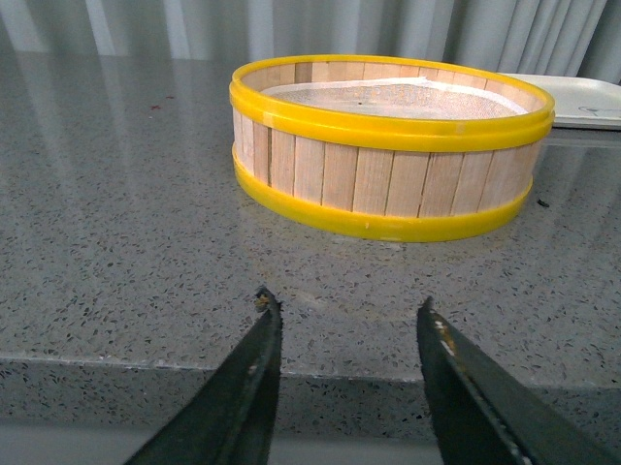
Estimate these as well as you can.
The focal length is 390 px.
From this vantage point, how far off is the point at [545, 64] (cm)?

69.5 cm.

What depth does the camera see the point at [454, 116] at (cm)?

33.4 cm.

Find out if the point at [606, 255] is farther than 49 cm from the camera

No.

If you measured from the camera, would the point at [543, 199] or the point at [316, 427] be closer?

The point at [316, 427].

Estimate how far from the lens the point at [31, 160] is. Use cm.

29.2 cm.

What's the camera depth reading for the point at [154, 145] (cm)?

33.1 cm.

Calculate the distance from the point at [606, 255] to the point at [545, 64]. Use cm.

63.8 cm.

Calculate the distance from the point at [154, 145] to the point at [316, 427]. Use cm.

27.2 cm.

